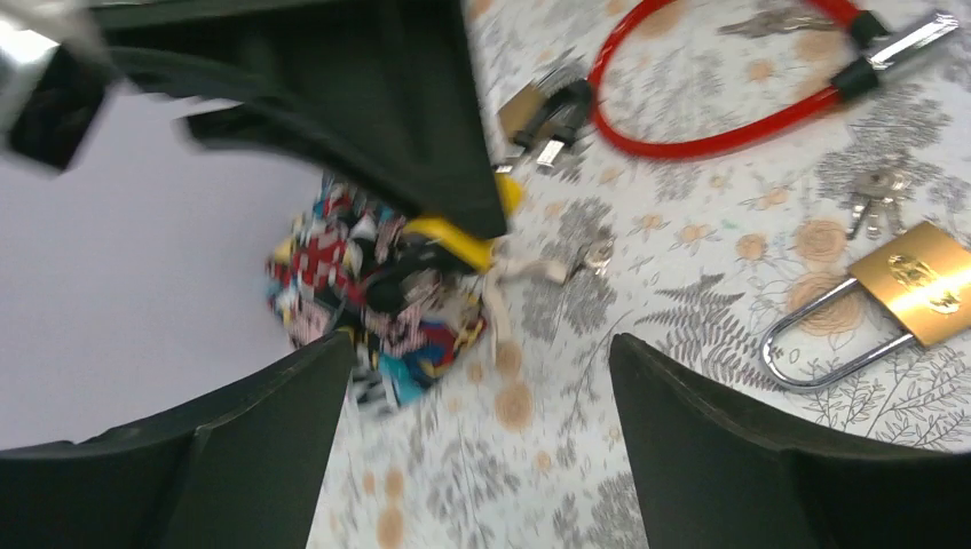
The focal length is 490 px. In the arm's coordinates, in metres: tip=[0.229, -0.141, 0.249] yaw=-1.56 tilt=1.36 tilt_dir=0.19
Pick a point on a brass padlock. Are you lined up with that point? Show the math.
Brass padlock: pixel (915, 273)
Spot straight below the gripper: (714, 425)
Gap right in the image ≈ 0.122 m
Gap up in the image ≈ 0.068 m
Image right, in the arm's axes = (cos(yaw), sin(yaw)) = (cos(-1.56), sin(-1.56)) = (0.011, -1.000)
Image up, in the arm's axes = (-sin(yaw), cos(yaw)) = (1.000, 0.011)
Move = gap right × image right + gap up × image up = 0.122 × (0.011, -1.000) + 0.068 × (1.000, 0.011) = (0.069, -0.121) m
Goal = tip + move = (0.229, -0.141) + (0.069, -0.121) = (0.298, -0.262) m
Distance to move = √(0.069² + (-0.121)²) = 0.139 m
Lined up (within 0.02 m)? 0.139 ≥ 0.02, so no
